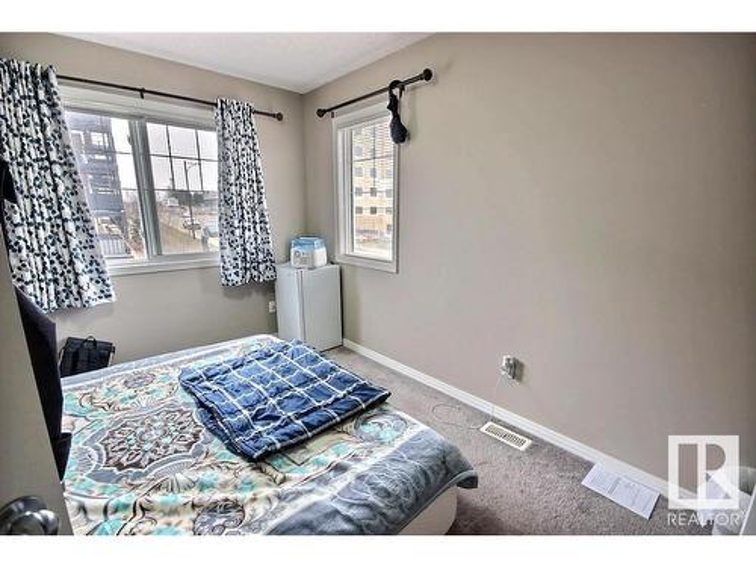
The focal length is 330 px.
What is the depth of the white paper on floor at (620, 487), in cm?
153.3
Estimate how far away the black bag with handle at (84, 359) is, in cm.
222.3
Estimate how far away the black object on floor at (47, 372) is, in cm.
69.3
